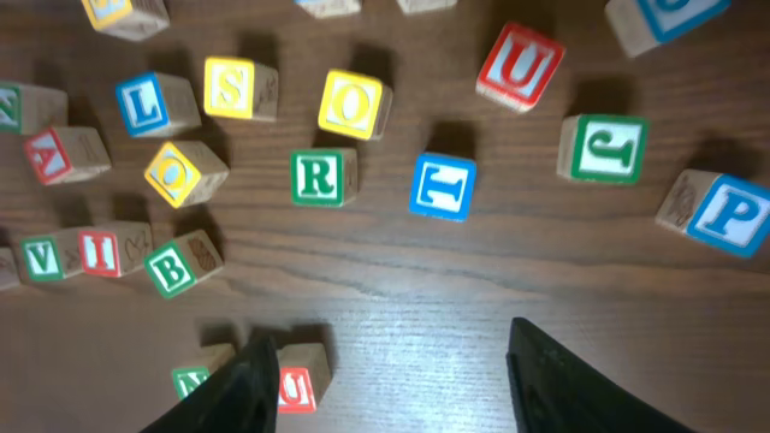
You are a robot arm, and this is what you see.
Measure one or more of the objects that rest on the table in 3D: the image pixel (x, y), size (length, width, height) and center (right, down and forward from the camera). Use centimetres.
wooden alphabet block: [611, 149], [3.4, 3.0, 3.1], [10.4, -3.4, 19.5] cm
wooden alphabet block: [320, 177], [3.2, 3.0, 3.0], [-3.1, -2.3, 22.5] cm
wooden alphabet block: [235, 88], [3.4, 3.1, 3.0], [-8.0, -7.3, 22.6] cm
wooden alphabet block: [150, 104], [3.5, 3.3, 3.0], [-13.6, -6.6, 23.9] cm
wooden alphabet block: [185, 173], [3.5, 3.4, 3.0], [-12.0, -2.8, 24.3] cm
wooden alphabet block: [188, 260], [3.3, 3.2, 3.0], [-13.0, 3.0, 25.6] cm

